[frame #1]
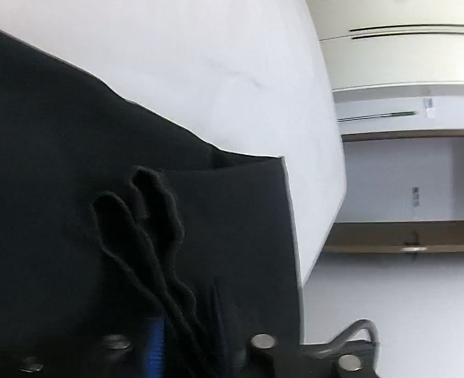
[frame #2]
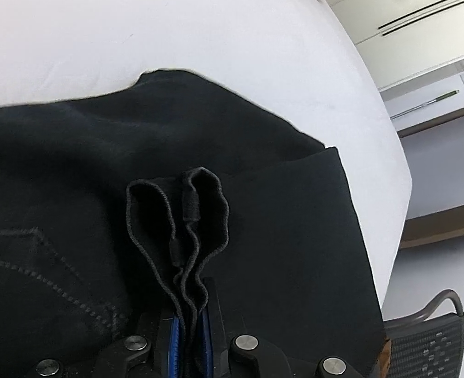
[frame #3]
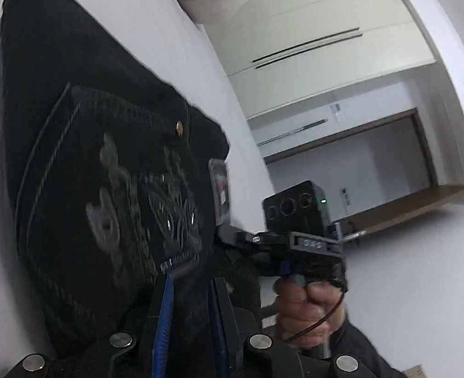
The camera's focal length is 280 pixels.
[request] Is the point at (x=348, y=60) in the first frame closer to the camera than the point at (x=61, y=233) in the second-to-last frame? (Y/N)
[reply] N.
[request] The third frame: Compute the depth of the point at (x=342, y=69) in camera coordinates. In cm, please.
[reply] Approx. 239.4 cm.
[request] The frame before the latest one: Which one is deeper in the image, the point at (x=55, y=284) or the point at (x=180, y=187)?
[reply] The point at (x=180, y=187).
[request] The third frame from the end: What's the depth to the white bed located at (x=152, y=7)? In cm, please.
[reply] Approx. 18.4 cm.
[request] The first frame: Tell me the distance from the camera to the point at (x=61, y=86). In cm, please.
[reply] Approx. 10.5 cm.
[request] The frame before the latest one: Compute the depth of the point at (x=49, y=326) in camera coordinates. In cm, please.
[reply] Approx. 8.4 cm.
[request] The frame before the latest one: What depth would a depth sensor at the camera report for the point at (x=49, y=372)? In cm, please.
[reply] Approx. 6.0 cm.
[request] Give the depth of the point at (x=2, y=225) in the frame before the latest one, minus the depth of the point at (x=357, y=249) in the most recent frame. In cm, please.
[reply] -245.2 cm.
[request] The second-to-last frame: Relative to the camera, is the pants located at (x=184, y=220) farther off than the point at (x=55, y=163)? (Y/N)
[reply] Y.
